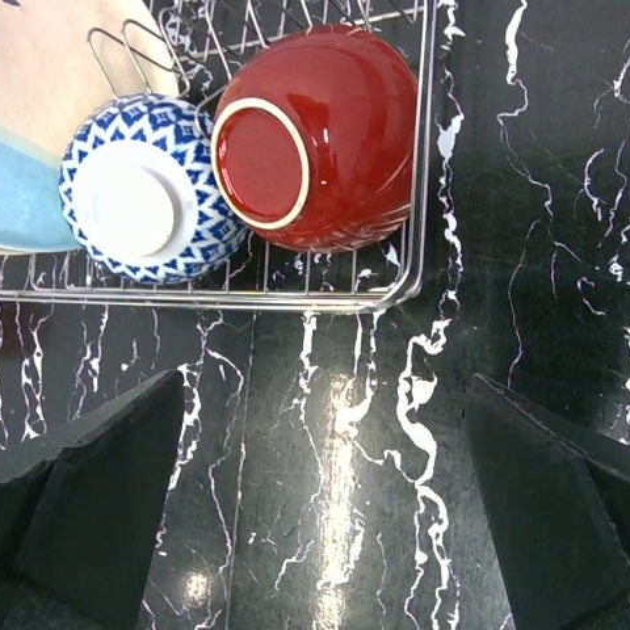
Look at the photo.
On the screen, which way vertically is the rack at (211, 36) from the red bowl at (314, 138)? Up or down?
up
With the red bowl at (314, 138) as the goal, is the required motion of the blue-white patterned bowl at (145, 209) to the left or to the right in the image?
right
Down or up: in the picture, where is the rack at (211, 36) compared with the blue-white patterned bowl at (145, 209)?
up
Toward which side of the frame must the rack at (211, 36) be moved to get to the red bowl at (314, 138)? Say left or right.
right
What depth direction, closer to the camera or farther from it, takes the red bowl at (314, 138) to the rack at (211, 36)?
farther
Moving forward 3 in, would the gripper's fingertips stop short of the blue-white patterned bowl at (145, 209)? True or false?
true
